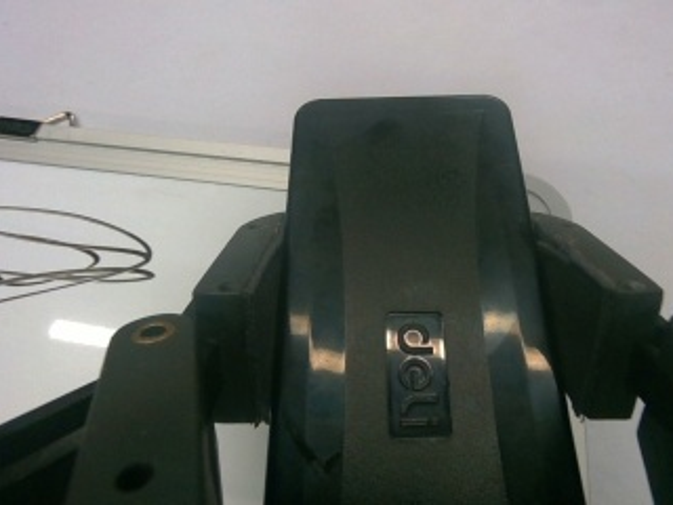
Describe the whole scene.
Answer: A black object with a raised "deli" logo is between two dark gripper fingers. Behind it is a shiny white surface with a pale frame, with thin dark loops at the left. A plain pale wall or surface fills the top of the photo.
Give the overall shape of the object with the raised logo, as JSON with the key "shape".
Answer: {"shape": "rounded rectangle"}
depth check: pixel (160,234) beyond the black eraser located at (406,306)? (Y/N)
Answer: Y.
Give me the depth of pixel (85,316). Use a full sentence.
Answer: Relative to the camera, pixel (85,316) sits at a depth of 147 mm.
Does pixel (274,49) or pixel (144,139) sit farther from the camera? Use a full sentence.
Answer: Between pixel (274,49) and pixel (144,139), the greater distance from the camera belongs to pixel (274,49).
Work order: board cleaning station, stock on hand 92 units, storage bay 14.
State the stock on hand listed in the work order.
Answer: The stock on hand is 92 units.
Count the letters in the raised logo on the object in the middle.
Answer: There are four letters in the logo.
